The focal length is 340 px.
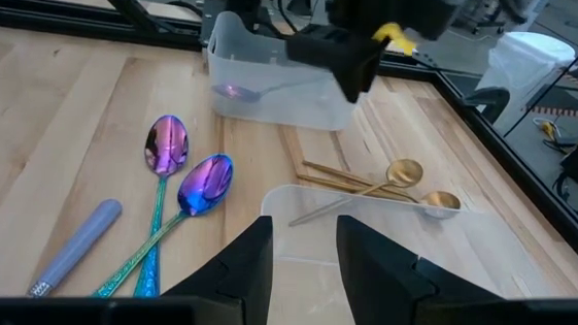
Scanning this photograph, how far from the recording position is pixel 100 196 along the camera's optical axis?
291 mm

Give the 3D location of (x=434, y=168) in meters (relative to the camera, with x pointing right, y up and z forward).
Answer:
(0.187, -0.008, 0.436)

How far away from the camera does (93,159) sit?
0.321 m

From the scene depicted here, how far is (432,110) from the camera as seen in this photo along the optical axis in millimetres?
556

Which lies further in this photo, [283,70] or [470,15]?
[470,15]

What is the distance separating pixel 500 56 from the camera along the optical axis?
2.003 meters

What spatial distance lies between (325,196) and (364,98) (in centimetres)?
23.8

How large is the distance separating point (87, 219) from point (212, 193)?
0.105 metres

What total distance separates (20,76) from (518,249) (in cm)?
60.4

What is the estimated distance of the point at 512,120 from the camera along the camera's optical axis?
2.106m

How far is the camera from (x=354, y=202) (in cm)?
35.8

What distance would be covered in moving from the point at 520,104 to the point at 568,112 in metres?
1.300

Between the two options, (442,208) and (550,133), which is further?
(550,133)

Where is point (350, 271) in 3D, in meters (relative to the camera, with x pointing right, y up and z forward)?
(0.017, -0.031, 0.094)

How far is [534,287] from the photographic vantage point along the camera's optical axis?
32.8 cm

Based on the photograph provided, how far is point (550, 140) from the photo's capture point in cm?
243.5

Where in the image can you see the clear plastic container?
(271,80)

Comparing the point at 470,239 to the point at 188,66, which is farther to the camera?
the point at 188,66
